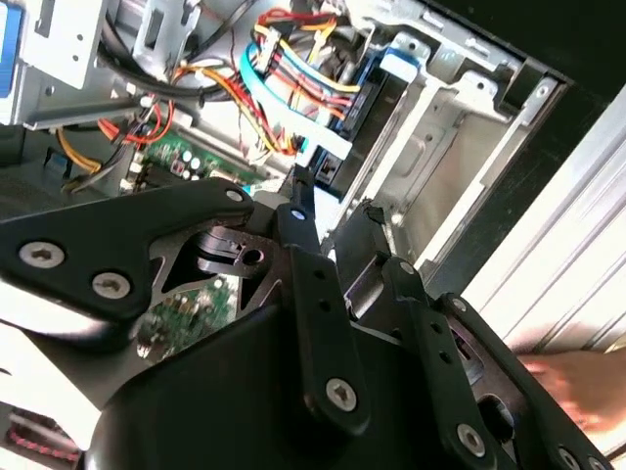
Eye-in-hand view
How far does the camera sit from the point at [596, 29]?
~15.3 centimetres
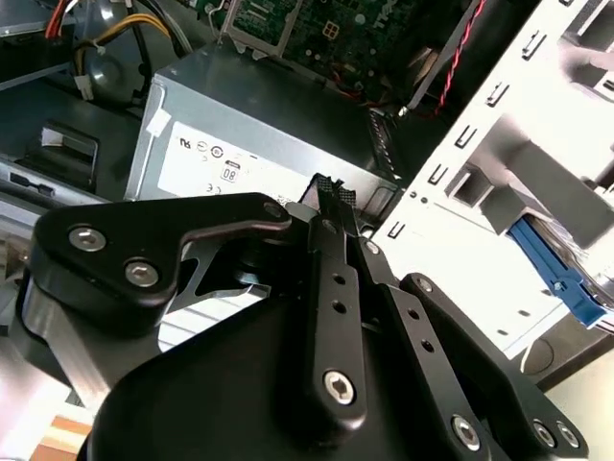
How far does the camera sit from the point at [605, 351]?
~160.7 centimetres
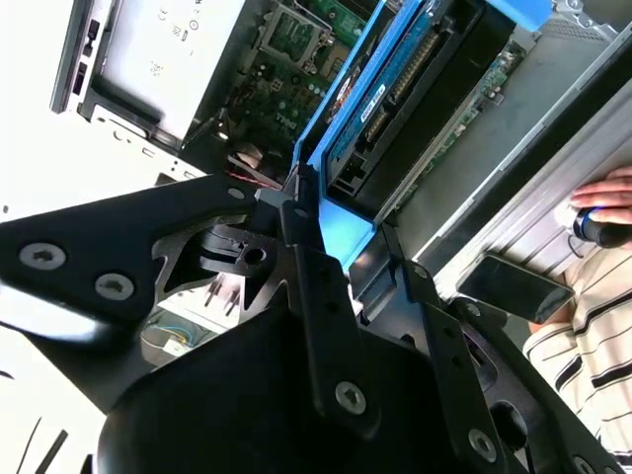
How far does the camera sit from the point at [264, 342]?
~7.5 centimetres
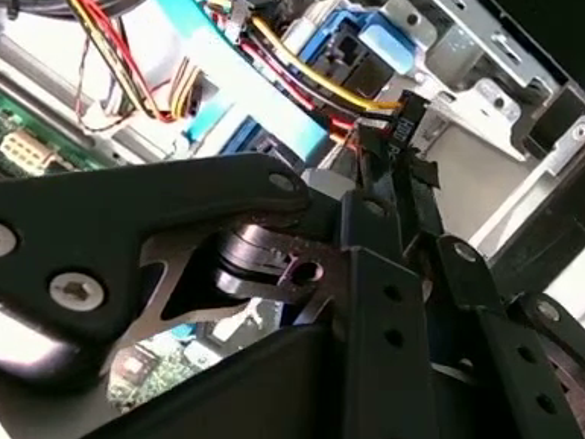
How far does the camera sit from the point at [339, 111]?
~18.1 centimetres
